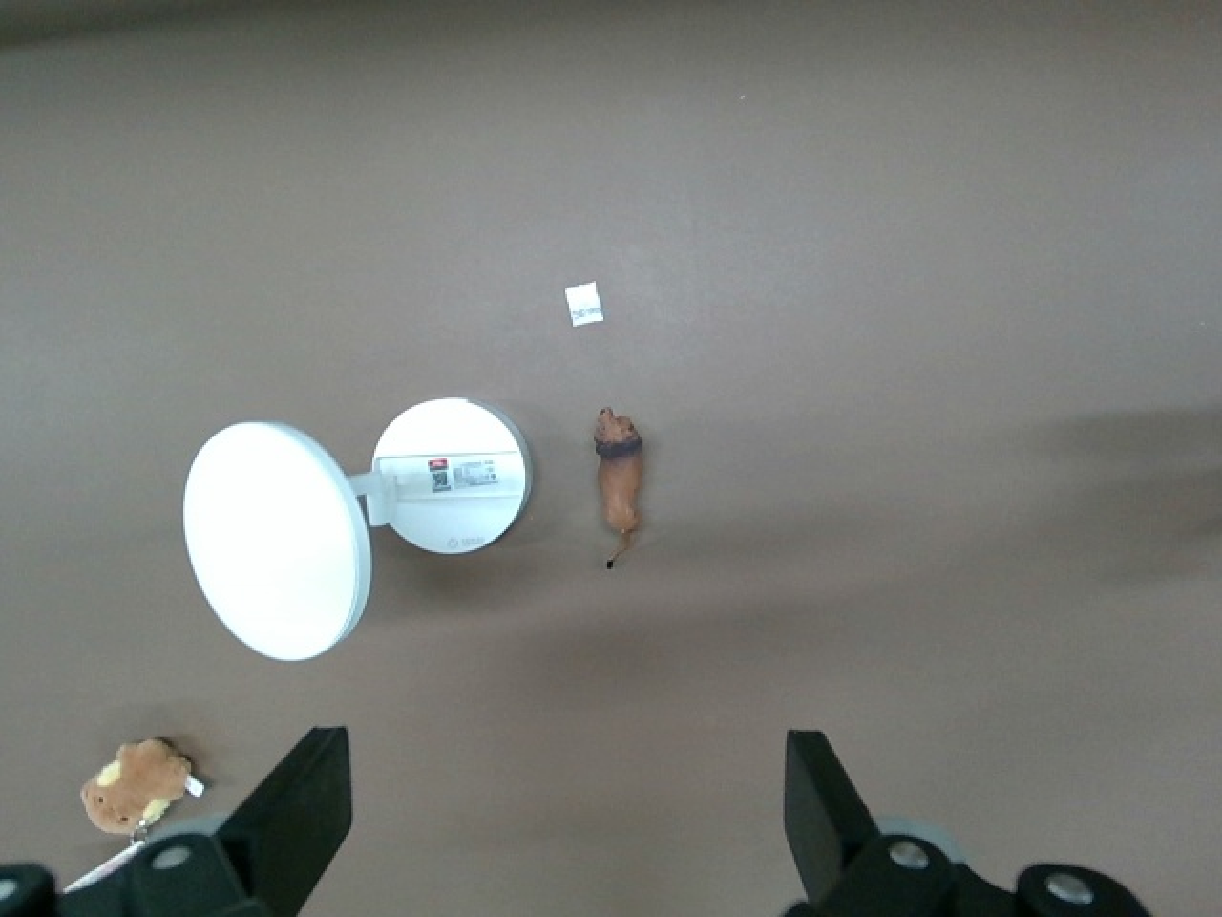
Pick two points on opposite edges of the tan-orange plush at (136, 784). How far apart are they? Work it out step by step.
Actual span ~ 6.2 cm
Edges: (116, 756), (160, 816)
Apparent span = sqrt((160 - 116)**2 + (816 - 756)**2) = 74 px
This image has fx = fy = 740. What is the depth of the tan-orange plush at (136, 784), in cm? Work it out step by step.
Depth = focal length * actual span / apparent span = 740 * 6.2 / 74 = 62.0 cm
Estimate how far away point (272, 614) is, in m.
0.36
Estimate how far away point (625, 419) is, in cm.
52.3
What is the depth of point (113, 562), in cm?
60.9
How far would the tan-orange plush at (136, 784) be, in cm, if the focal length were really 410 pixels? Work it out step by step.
Depth = focal length * actual span / apparent span = 410 * 6.2 / 74 = 34.4 cm
